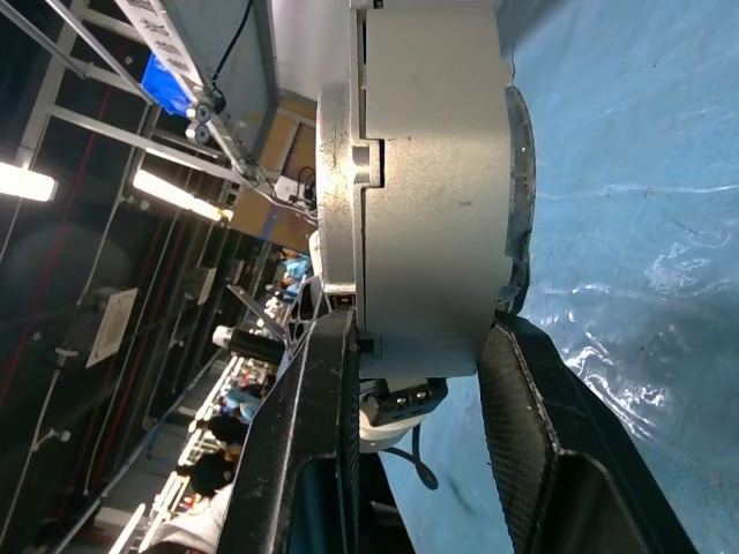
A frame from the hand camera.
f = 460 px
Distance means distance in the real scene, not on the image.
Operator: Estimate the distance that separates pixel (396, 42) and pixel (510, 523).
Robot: Estimated: 8.4 centimeters.
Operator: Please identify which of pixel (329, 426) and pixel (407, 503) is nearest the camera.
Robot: Pixel (329, 426), by the look of it.
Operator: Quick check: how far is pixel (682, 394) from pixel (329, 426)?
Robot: I'd say 19.0 centimeters.
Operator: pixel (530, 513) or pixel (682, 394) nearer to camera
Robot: Pixel (530, 513).
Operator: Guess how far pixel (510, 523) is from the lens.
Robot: Roughly 7.2 centimeters.
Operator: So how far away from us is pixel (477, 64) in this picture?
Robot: Its depth is about 8.0 centimeters.
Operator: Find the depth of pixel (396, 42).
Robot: About 8.1 centimeters.
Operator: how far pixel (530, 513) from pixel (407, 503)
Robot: Roughly 38.8 centimeters.
